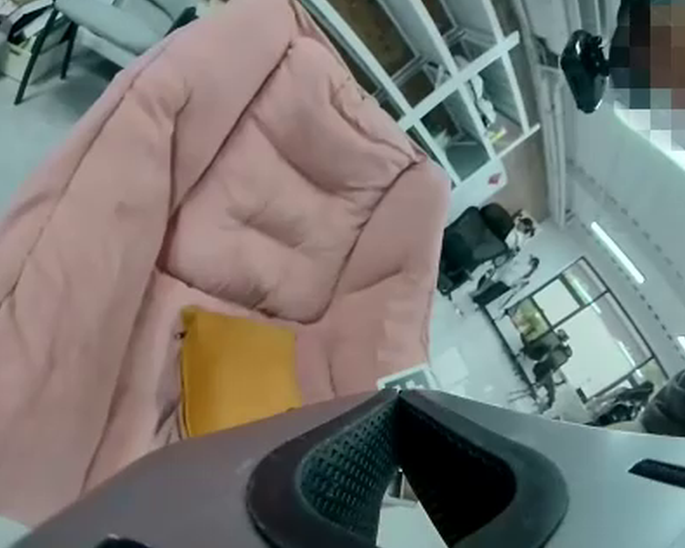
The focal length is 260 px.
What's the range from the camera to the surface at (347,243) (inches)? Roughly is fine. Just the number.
23
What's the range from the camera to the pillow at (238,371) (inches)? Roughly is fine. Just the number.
14
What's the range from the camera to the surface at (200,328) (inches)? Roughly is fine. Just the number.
14
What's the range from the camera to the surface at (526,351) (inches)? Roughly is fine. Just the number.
154
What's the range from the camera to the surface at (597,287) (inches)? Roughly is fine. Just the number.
143
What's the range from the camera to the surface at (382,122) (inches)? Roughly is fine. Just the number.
20
